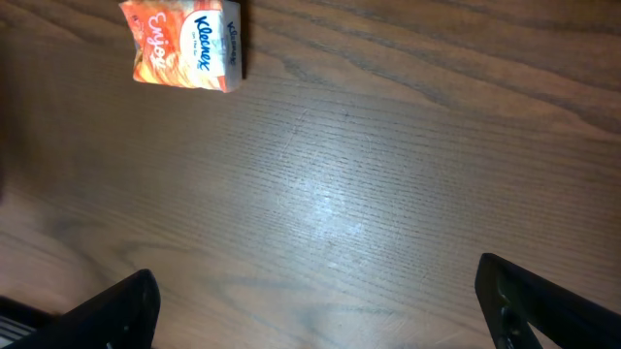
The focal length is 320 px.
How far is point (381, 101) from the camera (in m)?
0.203
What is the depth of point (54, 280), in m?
0.398
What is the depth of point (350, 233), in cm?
25.1
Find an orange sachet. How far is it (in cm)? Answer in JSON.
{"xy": [184, 30], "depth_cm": 18.2}
